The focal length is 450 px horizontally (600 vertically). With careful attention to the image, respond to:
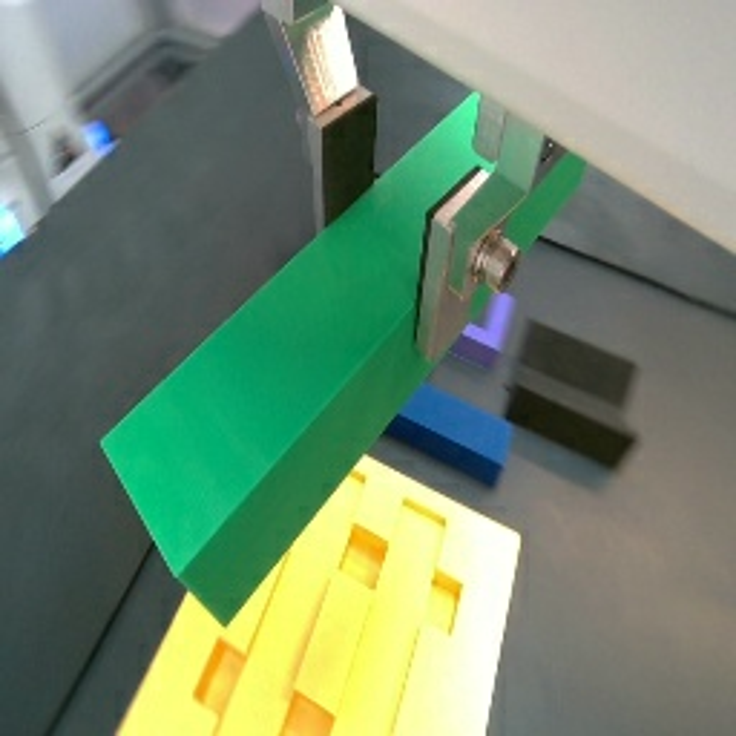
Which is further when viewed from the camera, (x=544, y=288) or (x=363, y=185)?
(x=544, y=288)

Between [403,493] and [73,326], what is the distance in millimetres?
302

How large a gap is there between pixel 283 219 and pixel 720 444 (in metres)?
0.52

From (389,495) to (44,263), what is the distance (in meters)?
0.32

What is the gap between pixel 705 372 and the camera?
51.4 centimetres

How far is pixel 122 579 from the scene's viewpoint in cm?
38.9

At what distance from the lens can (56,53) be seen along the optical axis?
78.5cm

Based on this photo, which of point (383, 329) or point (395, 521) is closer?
point (383, 329)

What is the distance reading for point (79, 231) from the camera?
0.39m

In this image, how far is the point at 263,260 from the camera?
53.0 cm

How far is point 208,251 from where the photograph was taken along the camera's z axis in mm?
480

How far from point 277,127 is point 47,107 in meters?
0.24

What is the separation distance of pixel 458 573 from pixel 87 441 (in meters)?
0.32

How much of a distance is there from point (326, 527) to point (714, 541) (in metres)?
0.37

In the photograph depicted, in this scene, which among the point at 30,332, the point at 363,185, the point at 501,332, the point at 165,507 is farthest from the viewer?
the point at 501,332

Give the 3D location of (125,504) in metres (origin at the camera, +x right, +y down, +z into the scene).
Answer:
(-0.208, 0.089, 0.397)

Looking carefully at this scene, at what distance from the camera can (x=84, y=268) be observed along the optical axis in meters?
0.39

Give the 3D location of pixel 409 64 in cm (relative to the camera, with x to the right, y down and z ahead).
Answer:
(7.2, -32.9, 64.0)

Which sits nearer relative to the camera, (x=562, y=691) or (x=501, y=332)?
(x=562, y=691)

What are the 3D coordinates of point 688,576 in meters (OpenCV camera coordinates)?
(0.301, 0.141, 0.408)

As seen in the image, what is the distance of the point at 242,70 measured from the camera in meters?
0.54

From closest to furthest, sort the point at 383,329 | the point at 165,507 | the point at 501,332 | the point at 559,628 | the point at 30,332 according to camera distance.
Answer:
the point at 165,507 < the point at 383,329 < the point at 30,332 < the point at 559,628 < the point at 501,332

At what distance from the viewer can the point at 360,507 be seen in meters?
0.38
